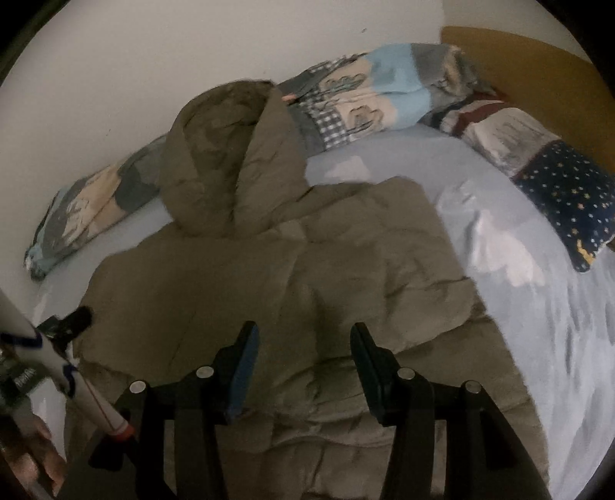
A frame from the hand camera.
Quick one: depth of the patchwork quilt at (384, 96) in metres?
0.419 m
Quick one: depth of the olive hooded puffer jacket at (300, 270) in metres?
0.214 m
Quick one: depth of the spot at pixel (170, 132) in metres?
0.306 m
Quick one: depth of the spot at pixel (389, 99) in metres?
0.420 m
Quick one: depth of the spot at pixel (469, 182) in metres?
0.331 m
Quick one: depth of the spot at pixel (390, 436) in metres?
0.122 m
